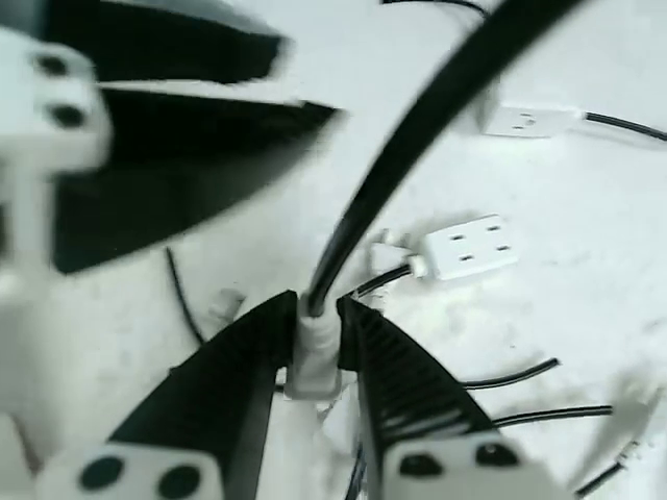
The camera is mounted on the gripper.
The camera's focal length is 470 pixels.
distance from camera to pixel (134,426):
3.3 inches
shallower of the white plug located at (311,359) and pixel (441,240):
the white plug located at (311,359)
farther from camera (pixel (199,52) vs pixel (301,17)):
pixel (301,17)
range to pixel (223,310):
10.1 inches
distance camera to pixel (368,350):
4.4 inches
range to pixel (70,381):
9.5 inches
Distance (pixel (199,52), the white plug located at (311,359)):
3.1 inches
